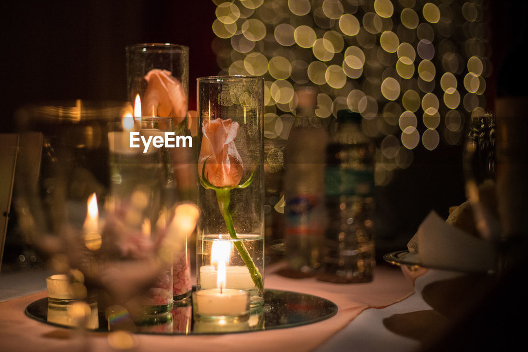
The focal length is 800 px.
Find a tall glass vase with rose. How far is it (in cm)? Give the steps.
Position in the image: (166, 102)
Edges: (154, 43), (189, 295)
Apparent span = sqrt((189 - 154)^2 + (295 - 43)^2) = 254 px
Physical span ≈ 24.4 cm
Distance from the camera = focal length * physical span / apparent span = 800 * 24.4 / 254 = 76.9 cm
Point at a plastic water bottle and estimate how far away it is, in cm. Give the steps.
Position in the image: (304, 185)
Edges: (303, 272), (308, 88)
Apparent span = sqrt((308 - 303)^2 + (272 - 88)^2) = 184 px
Physical span ≈ 23.0 cm
Distance from the camera = focal length * physical span / apparent span = 800 * 23.0 / 184 = 100.0 cm
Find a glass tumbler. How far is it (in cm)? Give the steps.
Position in the image: (230, 185)
Edges: (229, 76), (230, 288)
Apparent span = sqrt((230 - 229)^2 + (288 - 76)^2) = 212 px
Physical span ≈ 19.4 cm
Distance from the camera = focal length * physical span / apparent span = 800 * 19.4 / 212 = 73.2 cm
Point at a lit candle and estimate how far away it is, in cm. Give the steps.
Position in the image: (220, 293)
Edges: (220, 316), (221, 240)
Apparent span = sqrt((221 - 220)^2 + (316 - 240)^2) = 76 px
Physical span ≈ 6.2 cm
Distance from the camera = focal length * physical span / apparent span = 800 * 6.2 / 76 = 65.3 cm
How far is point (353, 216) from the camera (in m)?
1.035
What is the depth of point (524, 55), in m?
0.671
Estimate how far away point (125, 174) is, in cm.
66.3
